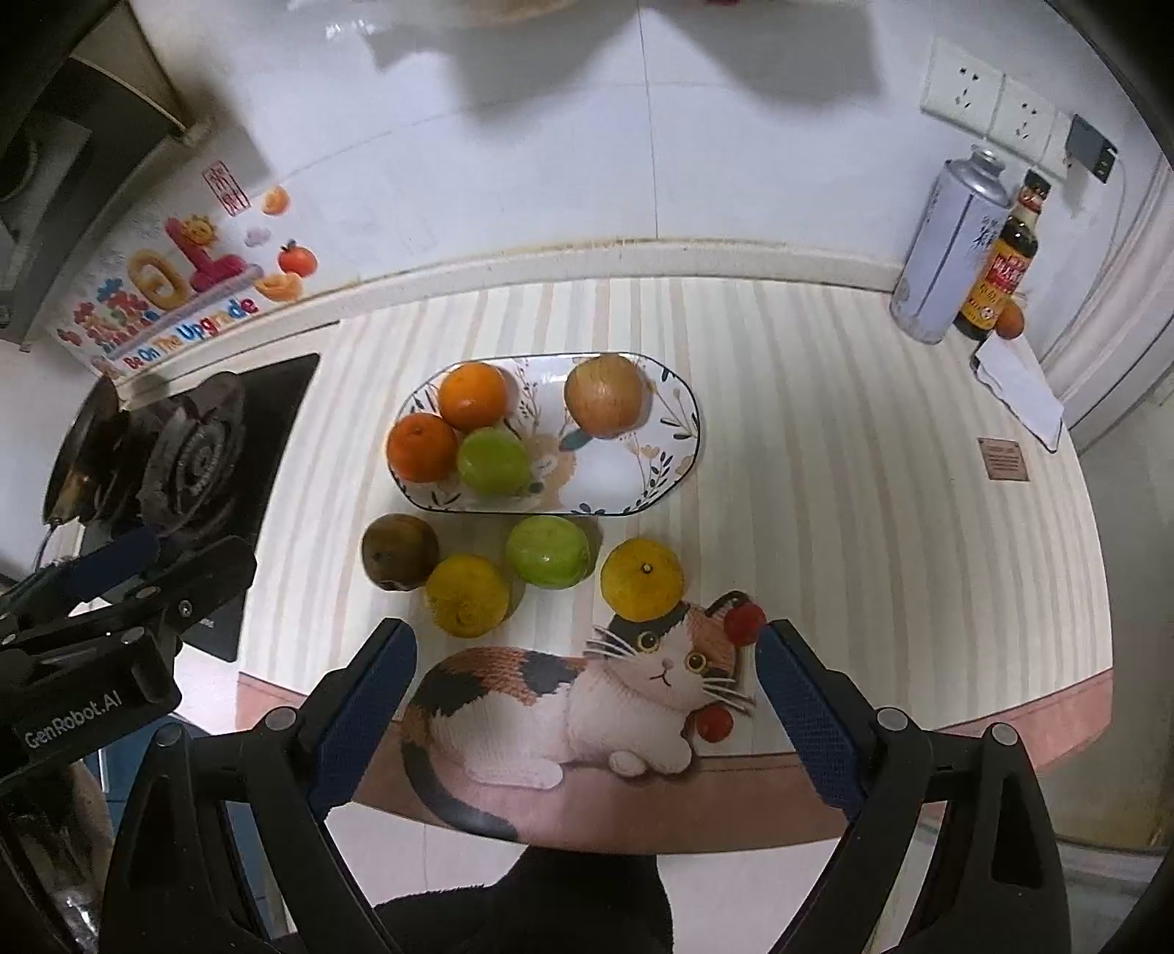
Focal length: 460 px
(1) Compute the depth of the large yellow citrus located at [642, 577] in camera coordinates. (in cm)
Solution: 29 cm
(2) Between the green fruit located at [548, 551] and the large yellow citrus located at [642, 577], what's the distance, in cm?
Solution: 7 cm
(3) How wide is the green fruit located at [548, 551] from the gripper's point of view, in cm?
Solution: 6 cm
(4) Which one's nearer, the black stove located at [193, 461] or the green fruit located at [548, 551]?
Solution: The green fruit
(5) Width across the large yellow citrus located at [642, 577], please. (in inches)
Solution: 2 in
